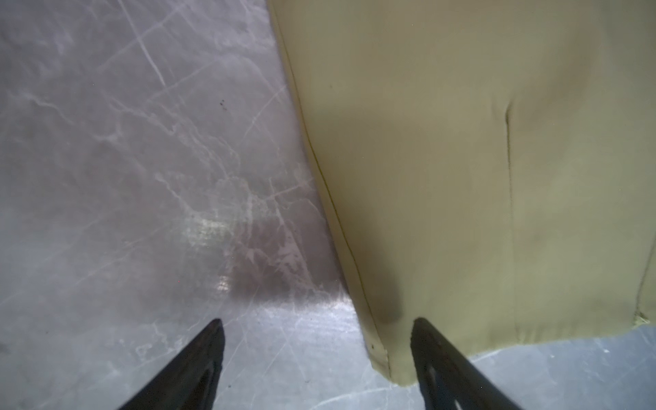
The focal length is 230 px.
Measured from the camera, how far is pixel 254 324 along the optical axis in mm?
115

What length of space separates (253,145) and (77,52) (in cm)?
7.6

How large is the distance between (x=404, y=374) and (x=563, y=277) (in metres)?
0.098

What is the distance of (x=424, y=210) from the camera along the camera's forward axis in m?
0.113

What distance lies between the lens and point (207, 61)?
9.7cm

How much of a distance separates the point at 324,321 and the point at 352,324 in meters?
0.015

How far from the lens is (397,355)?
0.406 feet

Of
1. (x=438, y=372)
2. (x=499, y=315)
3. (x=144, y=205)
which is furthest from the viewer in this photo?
(x=499, y=315)

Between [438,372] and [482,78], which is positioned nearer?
[438,372]

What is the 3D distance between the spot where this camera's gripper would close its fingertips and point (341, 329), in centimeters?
3.0

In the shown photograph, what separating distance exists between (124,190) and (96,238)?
0.082ft

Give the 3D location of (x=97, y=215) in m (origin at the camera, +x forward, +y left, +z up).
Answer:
(0.102, 0.099, -0.006)

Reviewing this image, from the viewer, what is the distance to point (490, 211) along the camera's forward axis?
4.48 inches

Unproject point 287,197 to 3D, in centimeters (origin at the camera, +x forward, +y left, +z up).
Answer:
(10.8, 1.6, 0.1)

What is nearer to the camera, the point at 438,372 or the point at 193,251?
the point at 438,372

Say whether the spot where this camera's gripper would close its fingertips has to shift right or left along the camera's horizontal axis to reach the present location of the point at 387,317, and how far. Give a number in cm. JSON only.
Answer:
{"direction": "right", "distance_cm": 3.5}

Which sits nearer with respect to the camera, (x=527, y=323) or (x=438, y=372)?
(x=438, y=372)

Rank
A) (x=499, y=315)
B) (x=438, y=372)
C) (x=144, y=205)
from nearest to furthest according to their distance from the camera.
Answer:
(x=438, y=372), (x=144, y=205), (x=499, y=315)

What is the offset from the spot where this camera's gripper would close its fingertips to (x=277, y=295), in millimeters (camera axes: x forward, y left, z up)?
(19, 22, 7)

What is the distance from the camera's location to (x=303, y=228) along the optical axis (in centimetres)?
11.1

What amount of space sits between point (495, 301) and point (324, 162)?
0.372 feet

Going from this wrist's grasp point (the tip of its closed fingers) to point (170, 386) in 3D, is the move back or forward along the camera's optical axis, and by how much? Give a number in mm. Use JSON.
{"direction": "back", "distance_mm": 34}

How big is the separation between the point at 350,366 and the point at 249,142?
0.393ft

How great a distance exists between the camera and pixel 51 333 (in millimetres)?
107

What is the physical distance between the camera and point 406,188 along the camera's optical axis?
111 millimetres

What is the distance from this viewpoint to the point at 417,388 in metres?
0.130

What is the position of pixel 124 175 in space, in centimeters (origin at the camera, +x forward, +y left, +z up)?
(10.0, 8.6, 1.1)
